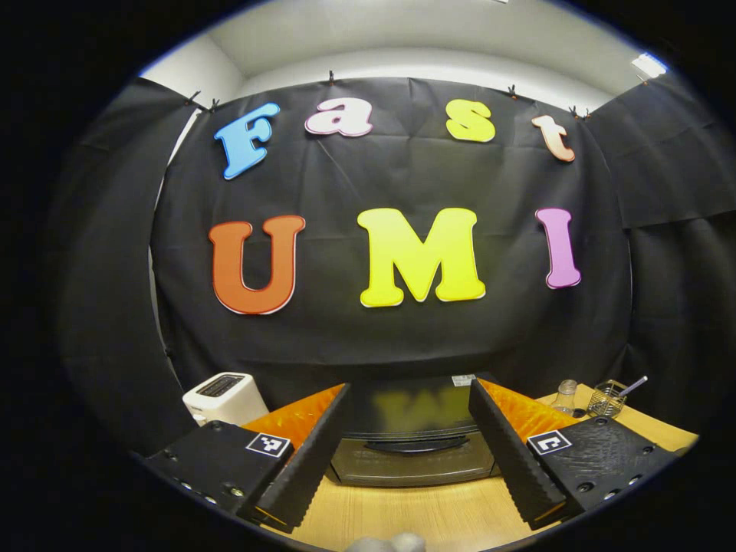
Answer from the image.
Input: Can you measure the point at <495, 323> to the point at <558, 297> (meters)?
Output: 0.240 m
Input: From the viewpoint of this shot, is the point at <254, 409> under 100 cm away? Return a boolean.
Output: true
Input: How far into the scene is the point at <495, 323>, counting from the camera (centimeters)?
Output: 58.7 cm
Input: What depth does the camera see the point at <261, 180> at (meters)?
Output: 0.652 m
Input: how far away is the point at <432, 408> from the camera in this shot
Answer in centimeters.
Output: 30.9 cm
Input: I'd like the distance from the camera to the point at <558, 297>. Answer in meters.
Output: 0.572 m
